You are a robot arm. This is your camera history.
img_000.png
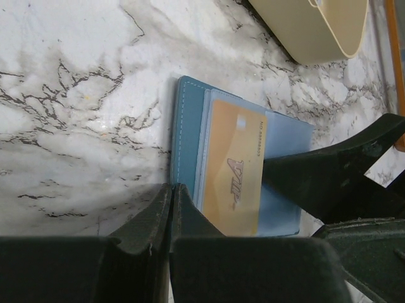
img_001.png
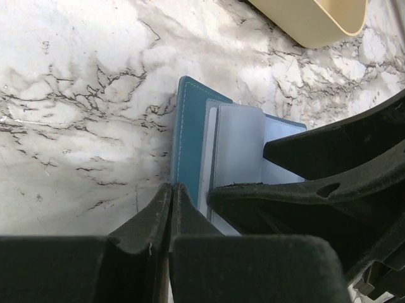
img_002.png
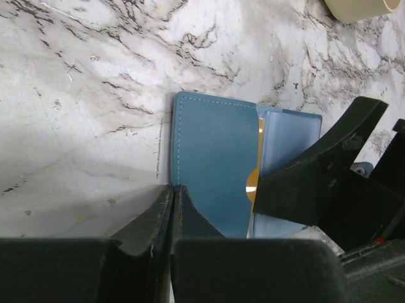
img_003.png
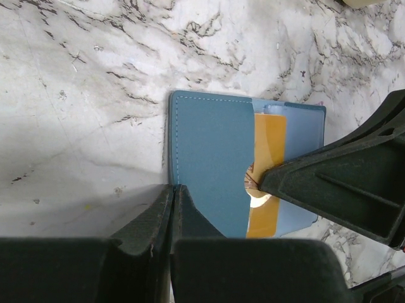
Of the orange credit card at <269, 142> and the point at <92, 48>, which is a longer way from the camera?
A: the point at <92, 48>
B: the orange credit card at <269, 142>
B
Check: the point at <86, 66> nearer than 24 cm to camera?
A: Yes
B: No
A
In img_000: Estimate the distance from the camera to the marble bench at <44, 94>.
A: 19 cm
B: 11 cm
B
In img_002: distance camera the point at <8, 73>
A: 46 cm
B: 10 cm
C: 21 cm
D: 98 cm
B
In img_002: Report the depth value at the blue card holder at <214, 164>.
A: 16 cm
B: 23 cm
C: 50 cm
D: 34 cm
A
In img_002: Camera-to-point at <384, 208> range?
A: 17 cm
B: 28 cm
A
